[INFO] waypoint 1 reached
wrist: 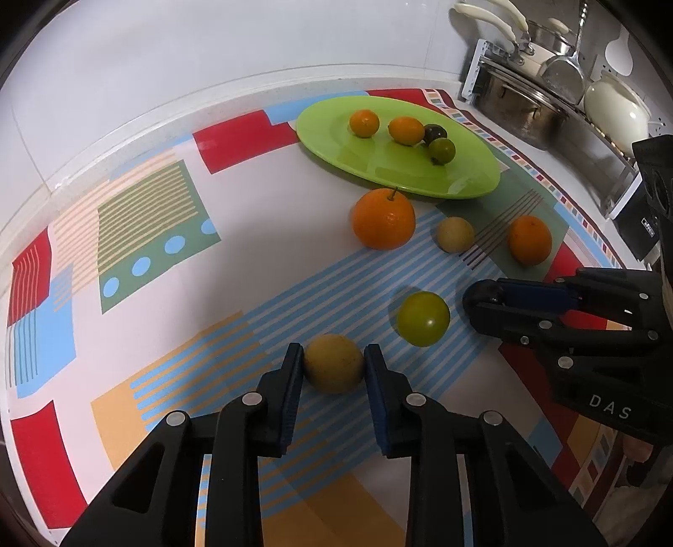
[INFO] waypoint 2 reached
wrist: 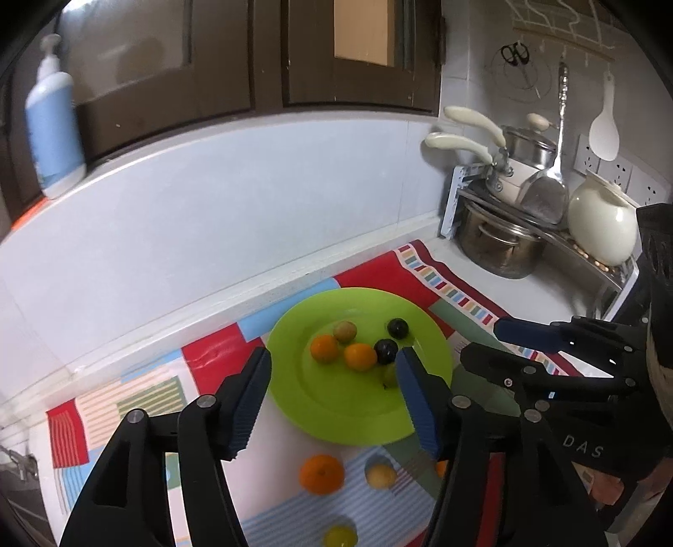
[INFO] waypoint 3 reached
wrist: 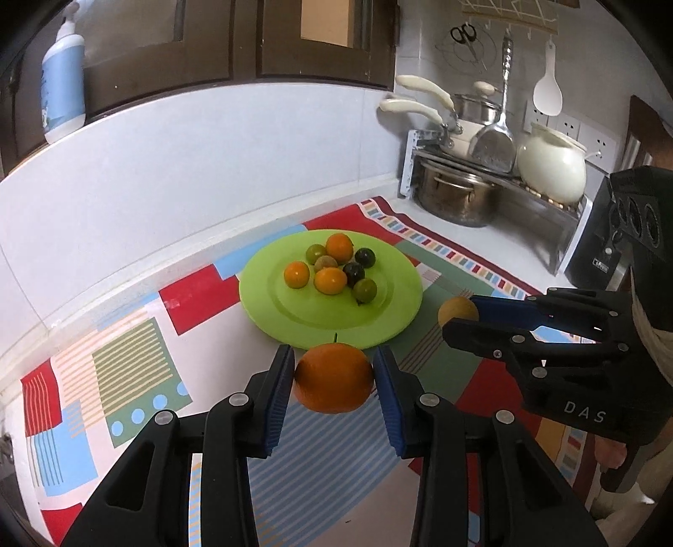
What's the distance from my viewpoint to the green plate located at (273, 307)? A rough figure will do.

Around 274 millimeters.

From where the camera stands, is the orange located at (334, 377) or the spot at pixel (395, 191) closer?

The orange located at (334, 377).

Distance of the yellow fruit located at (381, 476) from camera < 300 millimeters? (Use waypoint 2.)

Yes.

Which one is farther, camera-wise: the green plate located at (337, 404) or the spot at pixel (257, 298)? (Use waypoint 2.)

The spot at pixel (257, 298).

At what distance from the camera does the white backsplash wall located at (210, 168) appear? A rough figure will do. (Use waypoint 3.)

Around 272 millimeters.

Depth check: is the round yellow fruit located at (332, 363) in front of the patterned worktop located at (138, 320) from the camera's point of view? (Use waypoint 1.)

Yes.

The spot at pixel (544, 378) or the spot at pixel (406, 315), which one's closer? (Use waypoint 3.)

The spot at pixel (544, 378).

